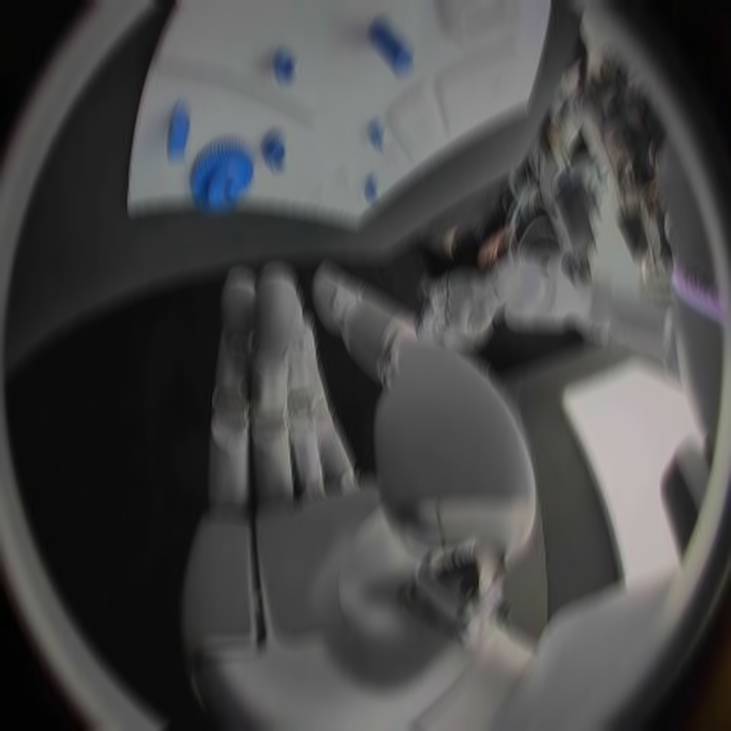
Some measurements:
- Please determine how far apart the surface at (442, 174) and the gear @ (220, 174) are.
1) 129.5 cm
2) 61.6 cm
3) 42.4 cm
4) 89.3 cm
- 3) 42.4 cm
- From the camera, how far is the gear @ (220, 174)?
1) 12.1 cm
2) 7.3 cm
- 1) 12.1 cm
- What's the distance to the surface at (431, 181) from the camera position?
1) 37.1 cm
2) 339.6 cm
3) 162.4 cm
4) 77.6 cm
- 1) 37.1 cm
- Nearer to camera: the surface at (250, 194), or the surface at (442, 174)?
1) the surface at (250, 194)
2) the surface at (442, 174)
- 1) the surface at (250, 194)
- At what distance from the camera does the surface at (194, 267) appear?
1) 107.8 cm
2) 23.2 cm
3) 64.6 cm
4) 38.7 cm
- 2) 23.2 cm
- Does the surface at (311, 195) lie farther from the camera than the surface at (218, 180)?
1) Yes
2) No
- 1) Yes
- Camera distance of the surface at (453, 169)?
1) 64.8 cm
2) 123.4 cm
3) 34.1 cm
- 3) 34.1 cm
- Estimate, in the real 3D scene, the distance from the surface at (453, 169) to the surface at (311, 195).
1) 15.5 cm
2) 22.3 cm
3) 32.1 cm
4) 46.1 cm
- 3) 32.1 cm
